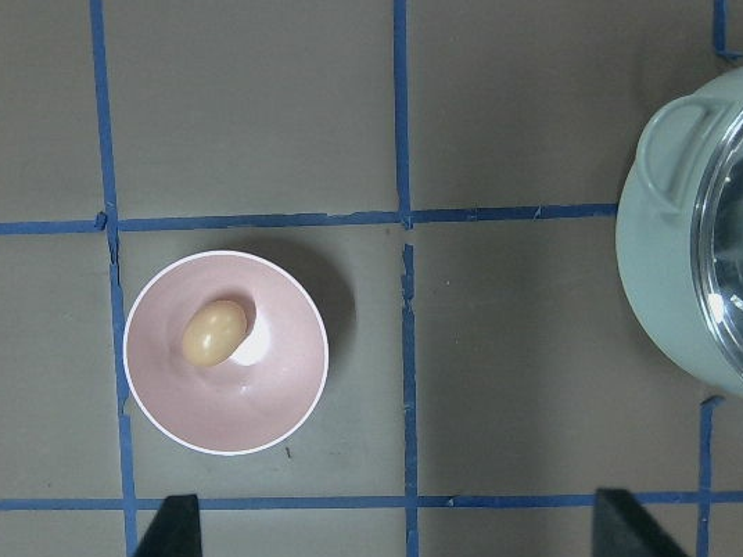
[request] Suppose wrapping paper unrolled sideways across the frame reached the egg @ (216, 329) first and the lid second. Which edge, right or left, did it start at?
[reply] left
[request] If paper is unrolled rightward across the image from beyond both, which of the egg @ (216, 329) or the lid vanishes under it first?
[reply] the egg
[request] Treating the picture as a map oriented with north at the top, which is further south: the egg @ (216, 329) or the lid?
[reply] the egg
